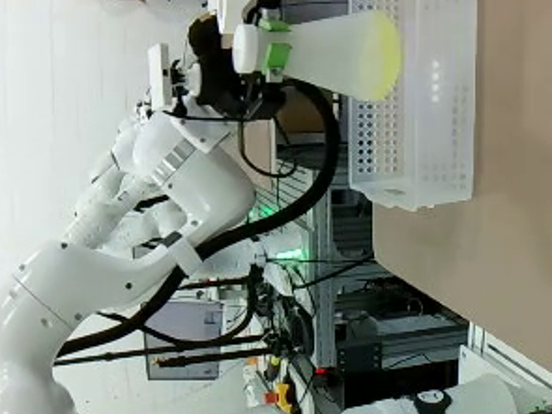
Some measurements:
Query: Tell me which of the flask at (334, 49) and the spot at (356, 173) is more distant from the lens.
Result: The spot at (356, 173).
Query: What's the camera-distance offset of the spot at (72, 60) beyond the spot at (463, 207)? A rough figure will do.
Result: ~13 ft.
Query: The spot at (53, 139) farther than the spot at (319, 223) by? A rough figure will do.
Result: ~10 ft.
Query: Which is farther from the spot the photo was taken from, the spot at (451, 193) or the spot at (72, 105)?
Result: The spot at (72, 105).
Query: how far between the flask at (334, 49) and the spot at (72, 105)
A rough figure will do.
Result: ~15 ft.
